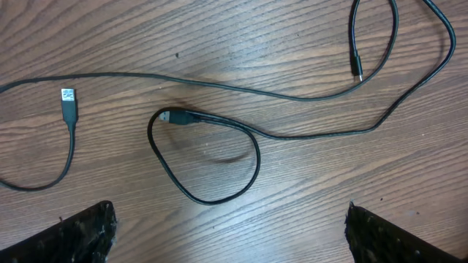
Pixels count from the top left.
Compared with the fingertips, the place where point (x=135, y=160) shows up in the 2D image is higher.
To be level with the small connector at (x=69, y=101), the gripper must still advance 18.3 centimeters.
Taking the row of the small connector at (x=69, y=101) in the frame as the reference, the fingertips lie below it.
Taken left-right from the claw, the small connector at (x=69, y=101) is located 18.8 centimeters to the left.
